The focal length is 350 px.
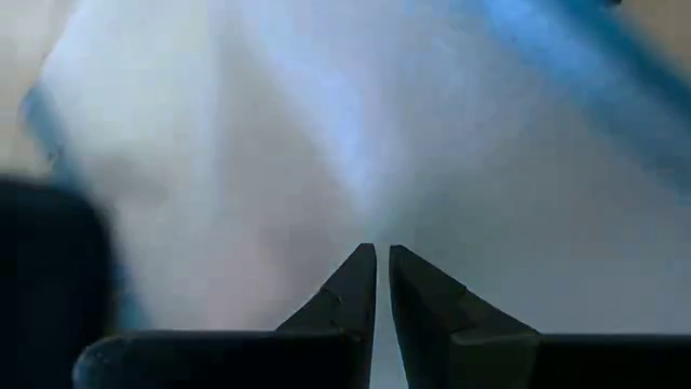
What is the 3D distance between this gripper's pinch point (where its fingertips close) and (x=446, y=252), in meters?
0.04

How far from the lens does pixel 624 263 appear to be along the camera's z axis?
0.406 feet

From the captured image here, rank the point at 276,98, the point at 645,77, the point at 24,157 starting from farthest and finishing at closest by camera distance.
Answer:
the point at 24,157 → the point at 276,98 → the point at 645,77

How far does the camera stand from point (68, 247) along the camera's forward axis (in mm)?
185

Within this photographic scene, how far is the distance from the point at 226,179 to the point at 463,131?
118mm

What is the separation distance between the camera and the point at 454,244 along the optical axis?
14.3 centimetres

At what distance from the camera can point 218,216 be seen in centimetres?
17.9

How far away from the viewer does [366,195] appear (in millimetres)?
156

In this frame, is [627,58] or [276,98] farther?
[276,98]

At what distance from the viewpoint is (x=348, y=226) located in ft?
0.52

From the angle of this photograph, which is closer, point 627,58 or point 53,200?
point 627,58

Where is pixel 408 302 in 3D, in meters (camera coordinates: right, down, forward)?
(0.013, 0.023, 0.077)

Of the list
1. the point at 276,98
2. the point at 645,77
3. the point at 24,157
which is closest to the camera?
the point at 645,77

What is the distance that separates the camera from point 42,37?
0.24m

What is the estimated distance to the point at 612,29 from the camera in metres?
0.13

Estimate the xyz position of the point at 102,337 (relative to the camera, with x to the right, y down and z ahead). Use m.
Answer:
(-0.135, 0.077, 0.190)

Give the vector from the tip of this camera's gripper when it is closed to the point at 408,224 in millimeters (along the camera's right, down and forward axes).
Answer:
(16, -8, 40)

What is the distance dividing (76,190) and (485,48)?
0.797 ft

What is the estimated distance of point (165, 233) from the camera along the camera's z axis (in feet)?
0.62

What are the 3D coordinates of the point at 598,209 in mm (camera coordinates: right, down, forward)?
(93, 4, 128)

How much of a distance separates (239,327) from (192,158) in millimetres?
92

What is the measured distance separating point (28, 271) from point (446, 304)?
206 millimetres

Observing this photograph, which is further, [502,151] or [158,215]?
[158,215]

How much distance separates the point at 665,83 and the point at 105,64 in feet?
0.95

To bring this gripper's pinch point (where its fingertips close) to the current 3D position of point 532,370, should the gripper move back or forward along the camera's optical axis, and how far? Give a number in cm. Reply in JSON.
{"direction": "back", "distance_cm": 7.3}

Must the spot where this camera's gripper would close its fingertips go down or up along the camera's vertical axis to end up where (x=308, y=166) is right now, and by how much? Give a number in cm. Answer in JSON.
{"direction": "up", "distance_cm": 3.4}
